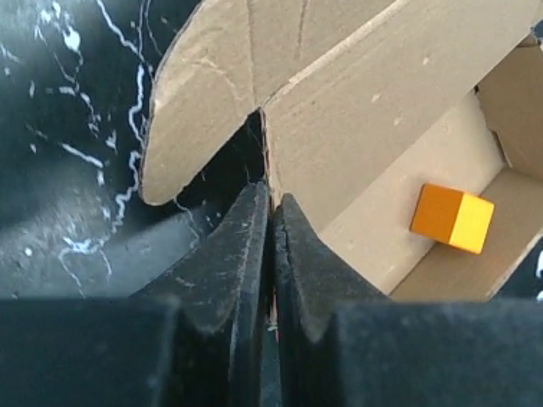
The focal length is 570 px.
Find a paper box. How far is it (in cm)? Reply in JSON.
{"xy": [371, 29], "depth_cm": 15.4}
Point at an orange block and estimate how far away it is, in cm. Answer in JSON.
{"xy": [451, 216], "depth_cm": 30.1}
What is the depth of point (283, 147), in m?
0.16
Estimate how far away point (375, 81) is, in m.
0.17
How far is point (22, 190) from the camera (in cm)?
20.9
